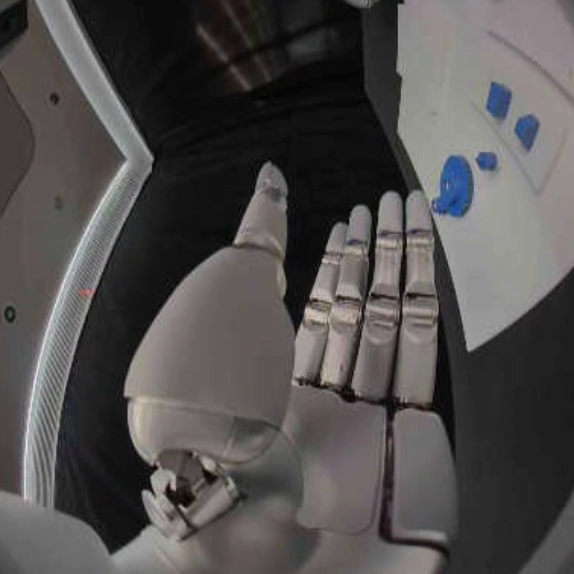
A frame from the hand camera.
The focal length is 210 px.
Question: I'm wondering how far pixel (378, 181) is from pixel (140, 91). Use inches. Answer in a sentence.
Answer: Between pixel (140, 91) and pixel (378, 181), the distance is 65.8 in.

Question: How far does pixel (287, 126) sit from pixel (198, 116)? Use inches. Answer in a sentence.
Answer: Measured point to point, pixel (198, 116) and pixel (287, 126) are 26.4 in apart.

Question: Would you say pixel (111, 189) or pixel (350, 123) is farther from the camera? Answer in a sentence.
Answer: When pixel (111, 189) and pixel (350, 123) are compared by camera distance, the farther is pixel (111, 189).

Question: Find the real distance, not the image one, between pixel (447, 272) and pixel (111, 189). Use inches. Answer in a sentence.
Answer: The direct distance between pixel (447, 272) and pixel (111, 189) works out to 72.5 in.

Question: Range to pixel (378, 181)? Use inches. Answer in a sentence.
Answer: From the viewpoint of this photo, pixel (378, 181) is 31.4 in away.

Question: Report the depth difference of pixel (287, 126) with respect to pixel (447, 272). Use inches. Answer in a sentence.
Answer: The depth gap between pixel (447, 272) and the farther pixel (287, 126) is 31.6 in.

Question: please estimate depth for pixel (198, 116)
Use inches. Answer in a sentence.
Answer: Judging by eye, pixel (198, 116) is 45.3 in from the camera.

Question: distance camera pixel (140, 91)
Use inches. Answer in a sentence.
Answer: The camera is separated from pixel (140, 91) by 38.6 in.

